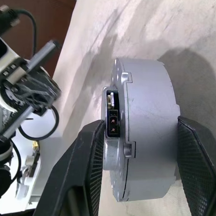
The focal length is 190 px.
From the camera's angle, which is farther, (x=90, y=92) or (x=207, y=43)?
(x=90, y=92)

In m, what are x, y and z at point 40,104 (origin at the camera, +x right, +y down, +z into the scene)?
(-0.065, -0.004, 0.187)

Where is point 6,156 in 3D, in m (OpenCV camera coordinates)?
(-0.172, 0.082, 0.327)

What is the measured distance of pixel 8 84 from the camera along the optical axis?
0.183 meters

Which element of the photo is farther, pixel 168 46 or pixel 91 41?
pixel 91 41

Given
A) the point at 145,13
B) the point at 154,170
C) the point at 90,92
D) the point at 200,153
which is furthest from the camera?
the point at 90,92

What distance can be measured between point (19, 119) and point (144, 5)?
184 millimetres

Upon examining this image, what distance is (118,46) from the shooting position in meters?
0.252

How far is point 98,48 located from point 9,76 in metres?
0.172

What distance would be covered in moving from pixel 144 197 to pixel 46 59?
0.160 m

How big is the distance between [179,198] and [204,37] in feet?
0.358

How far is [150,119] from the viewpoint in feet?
0.283

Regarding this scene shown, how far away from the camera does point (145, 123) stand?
0.085 m

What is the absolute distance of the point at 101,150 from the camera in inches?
3.22

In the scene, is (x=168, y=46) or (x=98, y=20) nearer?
(x=168, y=46)

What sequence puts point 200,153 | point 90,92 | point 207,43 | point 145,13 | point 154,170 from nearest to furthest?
1. point 200,153
2. point 154,170
3. point 207,43
4. point 145,13
5. point 90,92

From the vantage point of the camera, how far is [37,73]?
0.625 ft

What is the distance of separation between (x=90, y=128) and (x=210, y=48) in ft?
0.317

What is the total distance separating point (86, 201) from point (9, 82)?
0.160 meters

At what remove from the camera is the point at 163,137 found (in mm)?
85

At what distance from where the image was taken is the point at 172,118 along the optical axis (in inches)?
3.42

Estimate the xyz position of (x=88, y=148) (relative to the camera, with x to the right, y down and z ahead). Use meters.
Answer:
(-0.007, 0.015, 0.071)

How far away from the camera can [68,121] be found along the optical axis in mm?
392
